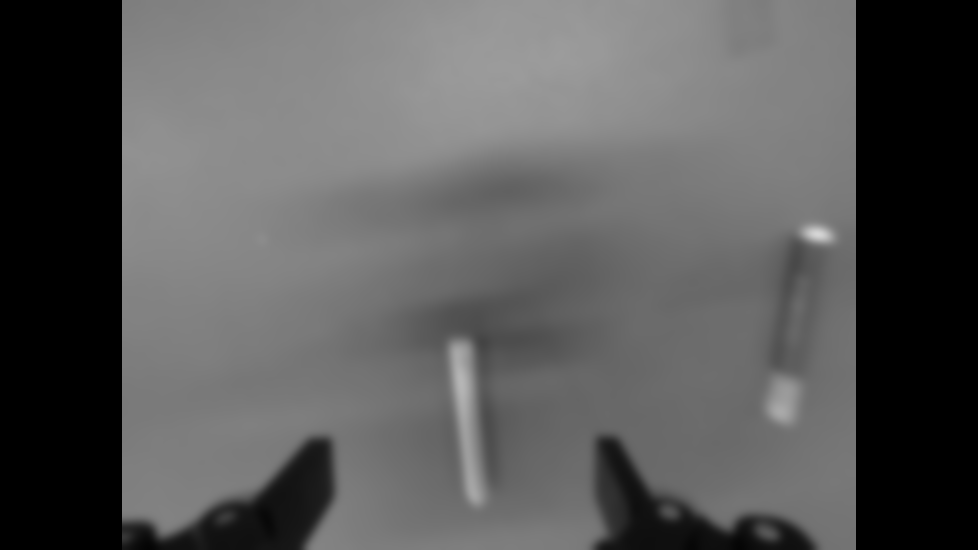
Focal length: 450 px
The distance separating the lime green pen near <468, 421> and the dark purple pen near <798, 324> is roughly 9 inches.
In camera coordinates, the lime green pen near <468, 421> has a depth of 12 inches.
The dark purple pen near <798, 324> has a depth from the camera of 11 inches.
